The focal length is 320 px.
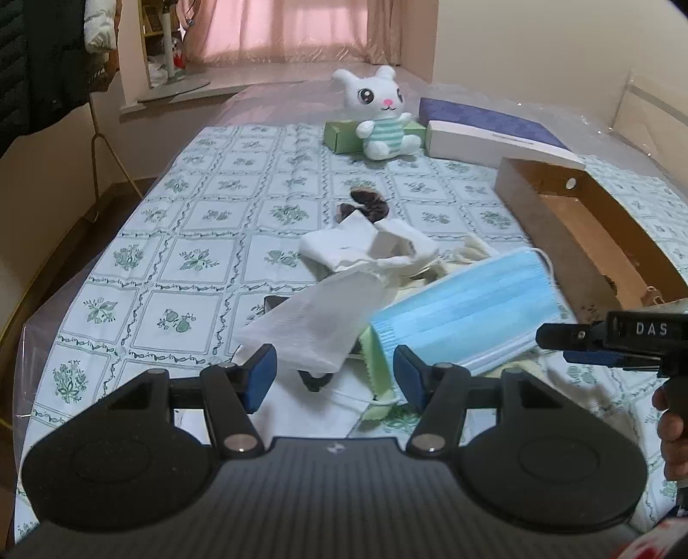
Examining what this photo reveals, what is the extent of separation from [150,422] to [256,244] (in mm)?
317

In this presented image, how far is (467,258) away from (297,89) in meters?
0.95

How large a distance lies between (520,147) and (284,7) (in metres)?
1.80

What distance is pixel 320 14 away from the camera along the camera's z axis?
4.982ft

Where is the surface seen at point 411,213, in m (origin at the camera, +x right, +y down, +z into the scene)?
(0.105, -0.083, 0.431)

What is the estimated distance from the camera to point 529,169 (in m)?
0.47

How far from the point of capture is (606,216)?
41.8 cm

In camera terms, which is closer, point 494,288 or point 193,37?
point 494,288

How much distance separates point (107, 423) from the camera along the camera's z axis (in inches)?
2.20

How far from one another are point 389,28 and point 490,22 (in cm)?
75.8

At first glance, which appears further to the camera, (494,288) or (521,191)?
(521,191)

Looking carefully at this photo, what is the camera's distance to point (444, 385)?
86 mm

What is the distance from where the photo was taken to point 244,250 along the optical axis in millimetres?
359

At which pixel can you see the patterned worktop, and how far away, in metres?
(142, 241), 0.362 metres

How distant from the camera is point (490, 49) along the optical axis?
1.06 metres

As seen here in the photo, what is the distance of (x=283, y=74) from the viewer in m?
1.37

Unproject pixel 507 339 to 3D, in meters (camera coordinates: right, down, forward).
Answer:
(0.135, 0.053, 0.224)

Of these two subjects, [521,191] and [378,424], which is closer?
[378,424]
